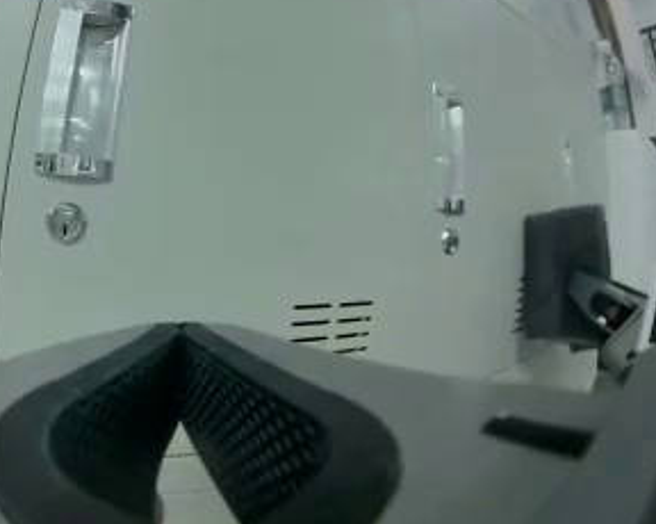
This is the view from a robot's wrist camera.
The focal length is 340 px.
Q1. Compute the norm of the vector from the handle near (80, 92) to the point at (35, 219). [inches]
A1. about 2.9 in

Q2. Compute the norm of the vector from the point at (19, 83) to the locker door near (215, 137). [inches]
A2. about 4.6 in

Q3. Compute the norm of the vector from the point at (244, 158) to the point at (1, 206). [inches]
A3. about 5.5 in

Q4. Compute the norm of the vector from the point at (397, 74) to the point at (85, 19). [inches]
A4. about 9.3 in

